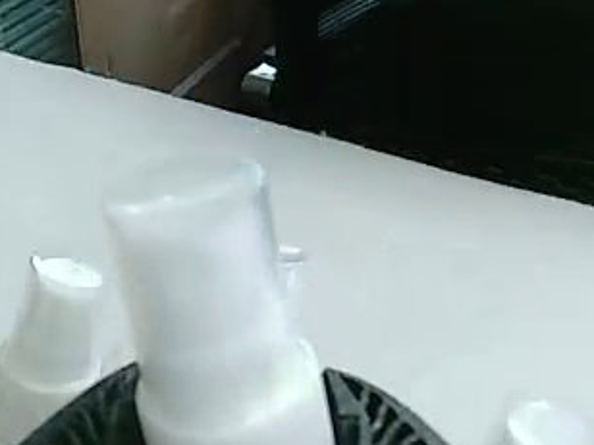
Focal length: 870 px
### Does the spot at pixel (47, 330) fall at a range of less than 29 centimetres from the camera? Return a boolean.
True

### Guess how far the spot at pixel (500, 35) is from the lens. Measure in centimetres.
Close to 59.0 centimetres.

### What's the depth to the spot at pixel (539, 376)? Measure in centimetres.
36.5 centimetres.

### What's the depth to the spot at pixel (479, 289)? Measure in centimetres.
About 40.8 centimetres.

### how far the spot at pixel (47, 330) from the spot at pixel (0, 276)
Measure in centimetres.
Just about 24.6 centimetres.

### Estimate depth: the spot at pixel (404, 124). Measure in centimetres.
Around 67.9 centimetres.

